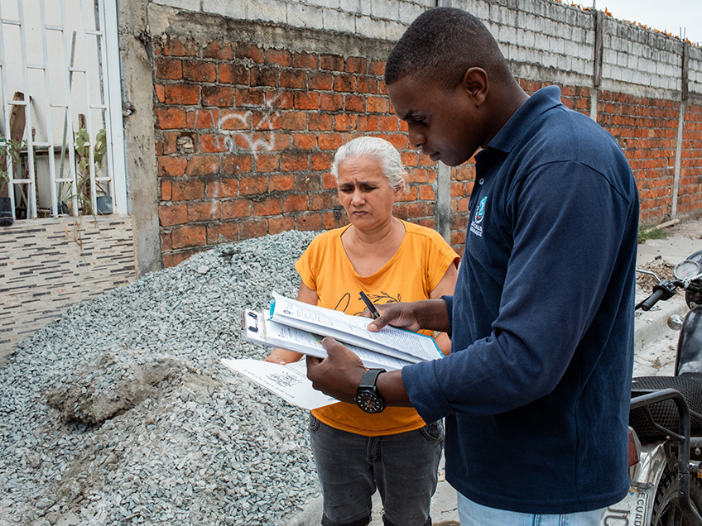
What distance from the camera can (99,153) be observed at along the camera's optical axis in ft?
14.7

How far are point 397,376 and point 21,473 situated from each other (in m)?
2.67

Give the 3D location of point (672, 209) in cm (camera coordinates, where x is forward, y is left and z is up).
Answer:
(1195, -658, 109)

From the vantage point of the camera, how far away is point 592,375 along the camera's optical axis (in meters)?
1.28

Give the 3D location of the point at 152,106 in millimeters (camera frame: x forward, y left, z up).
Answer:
(4523, 1535, 1215)

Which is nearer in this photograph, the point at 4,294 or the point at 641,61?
the point at 4,294

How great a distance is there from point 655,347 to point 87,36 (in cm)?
569

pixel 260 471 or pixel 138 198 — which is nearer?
pixel 260 471

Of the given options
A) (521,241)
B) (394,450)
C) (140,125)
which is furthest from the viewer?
(140,125)

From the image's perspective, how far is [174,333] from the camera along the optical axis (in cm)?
397

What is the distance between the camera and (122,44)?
439cm

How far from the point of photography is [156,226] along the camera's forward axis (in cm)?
465

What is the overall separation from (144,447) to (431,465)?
4.91 feet

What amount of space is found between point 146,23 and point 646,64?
968 cm

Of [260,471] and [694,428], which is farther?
[260,471]

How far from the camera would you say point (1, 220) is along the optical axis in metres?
4.02

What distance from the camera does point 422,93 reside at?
1.35m

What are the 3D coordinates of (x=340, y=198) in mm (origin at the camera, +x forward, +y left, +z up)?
(2492, 44, 274)

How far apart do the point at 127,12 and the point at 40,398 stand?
283cm

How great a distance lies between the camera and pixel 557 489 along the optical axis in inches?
51.4

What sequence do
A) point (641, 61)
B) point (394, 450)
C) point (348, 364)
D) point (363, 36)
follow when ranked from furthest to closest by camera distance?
1. point (641, 61)
2. point (363, 36)
3. point (394, 450)
4. point (348, 364)

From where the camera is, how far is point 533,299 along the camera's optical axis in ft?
3.65

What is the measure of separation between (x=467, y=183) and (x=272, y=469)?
494 cm
